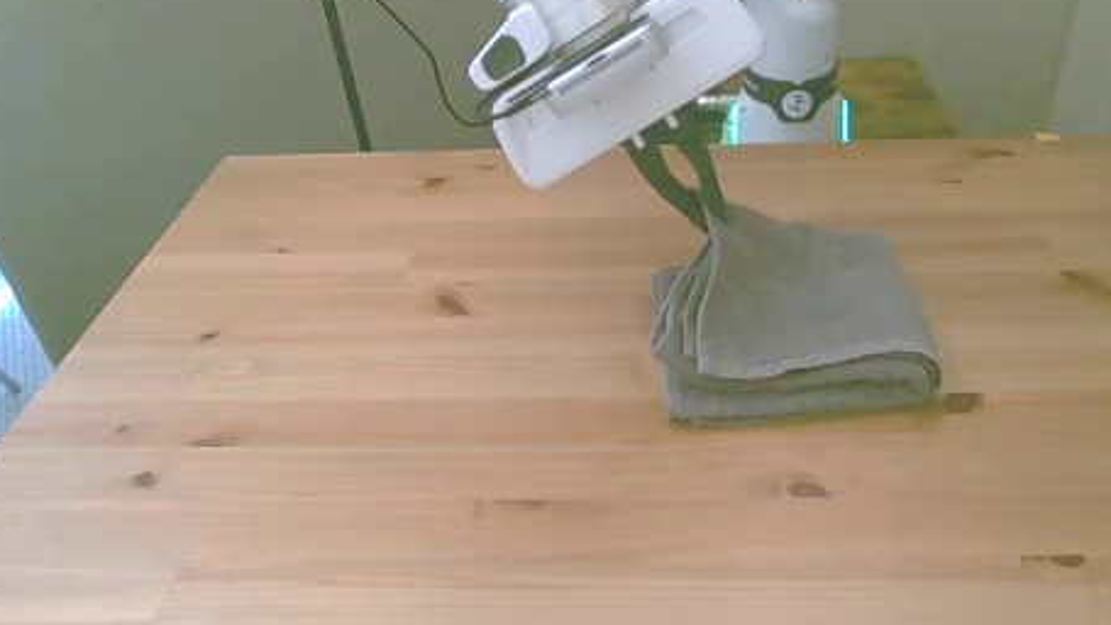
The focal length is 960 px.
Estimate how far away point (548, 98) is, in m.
0.680
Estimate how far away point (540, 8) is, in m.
0.634
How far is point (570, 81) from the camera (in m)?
0.676
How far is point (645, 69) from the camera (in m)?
0.670
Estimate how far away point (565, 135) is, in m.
0.685
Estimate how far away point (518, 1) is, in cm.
63.8
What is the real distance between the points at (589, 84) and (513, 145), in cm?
7.0
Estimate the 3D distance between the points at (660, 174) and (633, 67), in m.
0.082
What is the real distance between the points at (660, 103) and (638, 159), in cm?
4.6
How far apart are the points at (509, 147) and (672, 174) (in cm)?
11.9
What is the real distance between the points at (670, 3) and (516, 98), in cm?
12.6
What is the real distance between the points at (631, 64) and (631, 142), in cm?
5.8
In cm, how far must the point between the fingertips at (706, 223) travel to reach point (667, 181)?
4.8
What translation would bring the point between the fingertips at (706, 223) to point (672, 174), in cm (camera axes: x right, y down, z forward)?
-2.6, -3.6, -2.3
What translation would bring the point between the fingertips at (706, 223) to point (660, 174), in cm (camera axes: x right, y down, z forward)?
-3.5, -3.6, -2.3
